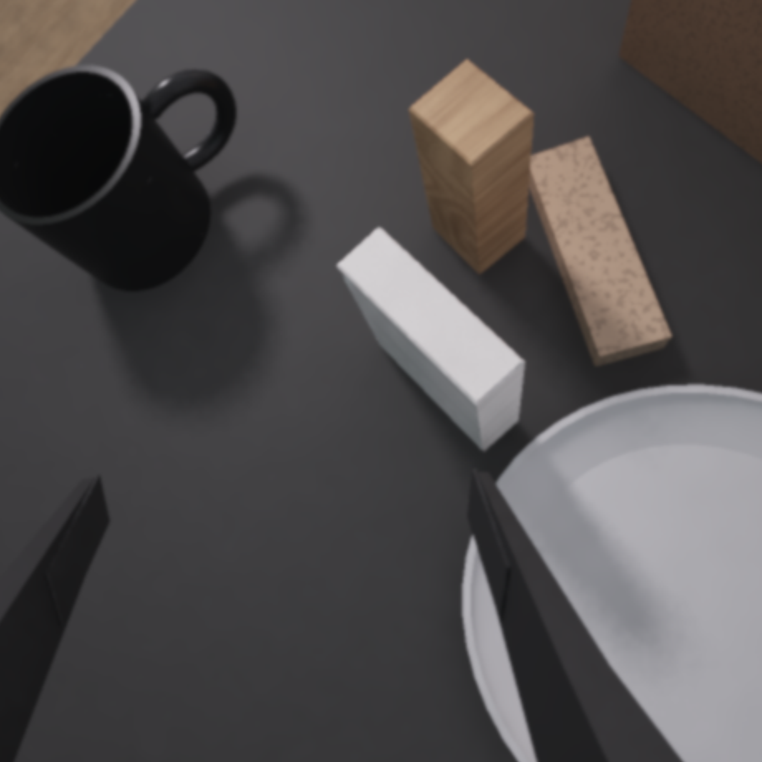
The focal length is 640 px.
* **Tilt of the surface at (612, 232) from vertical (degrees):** 90 deg
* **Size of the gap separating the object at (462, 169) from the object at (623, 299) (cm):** 0.9 centimeters
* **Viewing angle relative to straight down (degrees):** 19 deg
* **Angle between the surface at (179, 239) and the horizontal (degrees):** 89 deg
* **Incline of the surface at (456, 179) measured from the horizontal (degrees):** 90 deg
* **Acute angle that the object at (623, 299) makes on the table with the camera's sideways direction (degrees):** 76 deg
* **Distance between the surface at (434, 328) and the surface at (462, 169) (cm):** 5.9 centimeters
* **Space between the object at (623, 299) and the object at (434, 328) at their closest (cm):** 3.8 centimeters
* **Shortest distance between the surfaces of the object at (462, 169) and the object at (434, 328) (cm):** 3.4 centimeters
